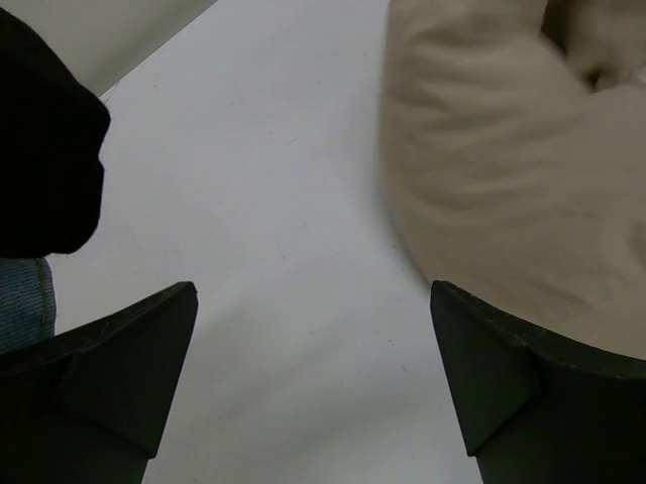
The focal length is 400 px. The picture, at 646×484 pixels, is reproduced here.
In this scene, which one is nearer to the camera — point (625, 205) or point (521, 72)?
point (625, 205)

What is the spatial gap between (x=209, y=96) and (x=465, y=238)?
329mm

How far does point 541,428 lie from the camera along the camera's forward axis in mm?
74

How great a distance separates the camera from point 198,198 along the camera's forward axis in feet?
1.27

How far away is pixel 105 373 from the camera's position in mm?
91

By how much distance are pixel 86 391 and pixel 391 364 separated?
21.2cm

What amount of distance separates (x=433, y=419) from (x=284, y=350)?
116 millimetres

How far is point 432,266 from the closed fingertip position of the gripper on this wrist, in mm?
140

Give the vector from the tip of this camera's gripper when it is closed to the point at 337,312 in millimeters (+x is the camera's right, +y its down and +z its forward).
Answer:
(15, 32, 144)

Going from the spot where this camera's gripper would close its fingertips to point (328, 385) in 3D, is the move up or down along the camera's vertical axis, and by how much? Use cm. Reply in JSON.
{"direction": "down", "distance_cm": 8.1}

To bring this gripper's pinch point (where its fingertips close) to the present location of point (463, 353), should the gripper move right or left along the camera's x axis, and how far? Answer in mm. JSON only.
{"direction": "right", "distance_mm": 46}

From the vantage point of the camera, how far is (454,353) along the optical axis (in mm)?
123

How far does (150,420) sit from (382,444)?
179 mm

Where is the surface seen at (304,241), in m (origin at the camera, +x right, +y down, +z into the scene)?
(-0.018, -0.005, 0.326)

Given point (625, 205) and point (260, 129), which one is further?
point (260, 129)

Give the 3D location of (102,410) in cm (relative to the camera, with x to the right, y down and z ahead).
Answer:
(-5.1, 3.7, 8.9)

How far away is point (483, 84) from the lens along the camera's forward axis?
0.25 meters

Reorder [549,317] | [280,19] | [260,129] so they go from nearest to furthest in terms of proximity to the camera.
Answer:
[549,317] → [260,129] → [280,19]

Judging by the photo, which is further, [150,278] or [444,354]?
[150,278]

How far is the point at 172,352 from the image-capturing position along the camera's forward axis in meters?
0.13

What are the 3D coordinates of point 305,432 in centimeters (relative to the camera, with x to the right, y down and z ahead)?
(-1.4, 12.7, 27.1)

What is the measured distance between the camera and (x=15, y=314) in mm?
104

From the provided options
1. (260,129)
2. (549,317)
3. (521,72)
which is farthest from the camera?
(260,129)

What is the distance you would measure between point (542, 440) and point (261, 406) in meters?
0.24

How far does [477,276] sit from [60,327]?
39.7 centimetres

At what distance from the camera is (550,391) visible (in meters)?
0.07

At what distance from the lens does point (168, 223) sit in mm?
390
